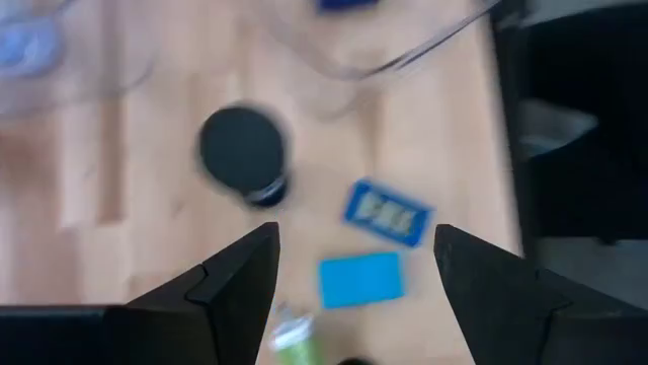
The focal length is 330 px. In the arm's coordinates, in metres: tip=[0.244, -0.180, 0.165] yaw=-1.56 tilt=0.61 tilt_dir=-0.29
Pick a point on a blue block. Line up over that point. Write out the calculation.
Blue block: pixel (360, 279)
Going straight down, the gripper lands at: (301, 254)
Gap right in the image ≈ 0.043 m
Gap up in the image ≈ -0.018 m
Image right, in the arm's axes = (cos(yaw), sin(yaw)) = (cos(-1.56), sin(-1.56)) = (0.011, -1.000)
Image up, in the arm's axes = (-sin(yaw), cos(yaw)) = (1.000, 0.011)
Move = gap right · image right + gap up · image up = 0.043 · (0.011, -1.000) + (-0.018) · (1.000, 0.011) = (-0.018, -0.043) m
New position = tip + move = (0.244, -0.180) + (-0.018, -0.043) = (0.226, -0.223) m
Distance to move = √((-0.018)² + (-0.043)²) = 0.047 m
Lined up before moving (within 0.02 m)? 0.047 ≥ 0.02, so no
